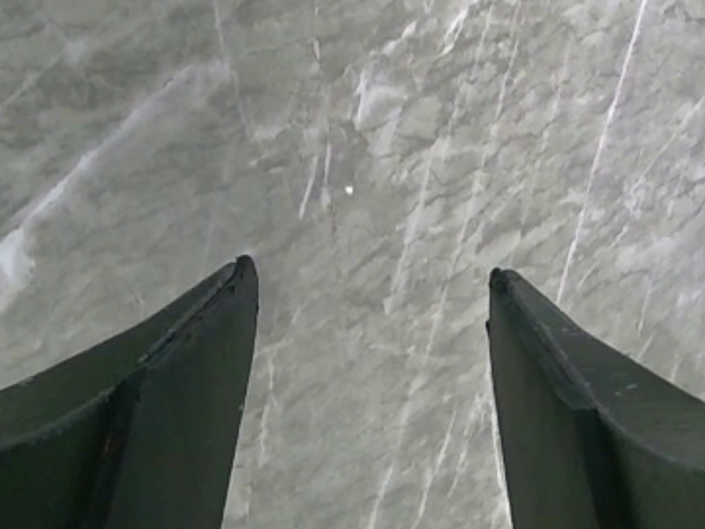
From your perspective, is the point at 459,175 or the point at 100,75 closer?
the point at 100,75

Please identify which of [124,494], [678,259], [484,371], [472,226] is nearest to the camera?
[124,494]

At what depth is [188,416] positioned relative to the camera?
11.0cm

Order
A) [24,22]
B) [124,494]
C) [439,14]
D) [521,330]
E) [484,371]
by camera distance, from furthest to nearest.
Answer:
[484,371], [439,14], [24,22], [521,330], [124,494]

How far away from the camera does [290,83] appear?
270 millimetres

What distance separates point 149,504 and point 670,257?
15.59 inches

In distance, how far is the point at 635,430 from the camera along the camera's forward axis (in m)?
0.074

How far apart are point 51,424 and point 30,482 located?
0.037ft

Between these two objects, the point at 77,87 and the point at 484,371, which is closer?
the point at 77,87

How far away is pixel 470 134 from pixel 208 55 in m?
0.121

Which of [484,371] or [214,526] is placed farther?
[484,371]

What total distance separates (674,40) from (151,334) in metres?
0.352

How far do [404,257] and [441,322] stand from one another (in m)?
0.041

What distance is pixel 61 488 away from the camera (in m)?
0.072

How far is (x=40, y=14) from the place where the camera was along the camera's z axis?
8.72 inches

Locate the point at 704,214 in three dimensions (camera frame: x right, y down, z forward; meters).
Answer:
(0.206, -0.029, 0.436)

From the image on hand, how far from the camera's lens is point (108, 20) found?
0.232 meters

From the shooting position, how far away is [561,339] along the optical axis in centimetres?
10.5

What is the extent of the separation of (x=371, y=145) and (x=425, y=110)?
0.029 m

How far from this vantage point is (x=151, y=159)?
0.253m

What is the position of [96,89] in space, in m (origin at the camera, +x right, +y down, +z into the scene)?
(-0.078, -0.054, 0.237)

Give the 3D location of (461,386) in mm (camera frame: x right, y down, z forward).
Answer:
(52, 57, 368)

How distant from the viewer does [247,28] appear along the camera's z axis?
0.838 ft
